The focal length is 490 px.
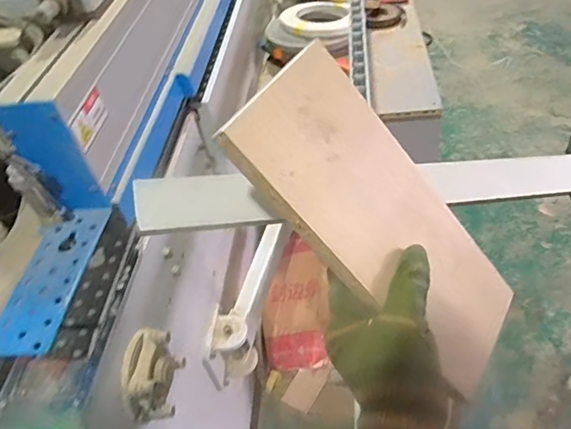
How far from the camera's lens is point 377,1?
1931mm

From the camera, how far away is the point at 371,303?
0.35m

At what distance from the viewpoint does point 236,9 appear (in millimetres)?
1504

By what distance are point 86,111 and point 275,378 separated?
1.02m

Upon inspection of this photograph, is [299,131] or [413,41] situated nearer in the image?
[299,131]

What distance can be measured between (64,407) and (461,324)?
1.599ft

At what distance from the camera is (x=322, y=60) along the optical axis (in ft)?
1.19

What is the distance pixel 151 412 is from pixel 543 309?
1423 millimetres

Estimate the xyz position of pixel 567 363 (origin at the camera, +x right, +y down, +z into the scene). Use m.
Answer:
(0.918, 0.485, 1.521)

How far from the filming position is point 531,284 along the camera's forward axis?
1698 millimetres

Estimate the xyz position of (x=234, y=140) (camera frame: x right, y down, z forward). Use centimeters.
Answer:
(-3.2, -4.7, 31.3)

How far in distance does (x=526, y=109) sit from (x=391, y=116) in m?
1.50

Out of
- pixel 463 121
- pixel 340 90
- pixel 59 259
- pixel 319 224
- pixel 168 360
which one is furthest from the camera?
pixel 463 121

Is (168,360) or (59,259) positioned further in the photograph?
(168,360)

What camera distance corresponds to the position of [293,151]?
13.32 inches

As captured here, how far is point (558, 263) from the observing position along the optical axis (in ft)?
5.82

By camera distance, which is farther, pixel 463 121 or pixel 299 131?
pixel 463 121

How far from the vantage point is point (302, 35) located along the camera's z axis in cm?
161.3

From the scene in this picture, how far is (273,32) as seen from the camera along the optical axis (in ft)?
5.38

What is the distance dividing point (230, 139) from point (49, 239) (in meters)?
0.48

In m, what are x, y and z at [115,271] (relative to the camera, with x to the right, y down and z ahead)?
(-0.254, 0.086, 0.751)

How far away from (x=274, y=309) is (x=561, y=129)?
5.744 ft

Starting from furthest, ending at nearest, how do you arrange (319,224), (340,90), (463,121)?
(463,121), (340,90), (319,224)
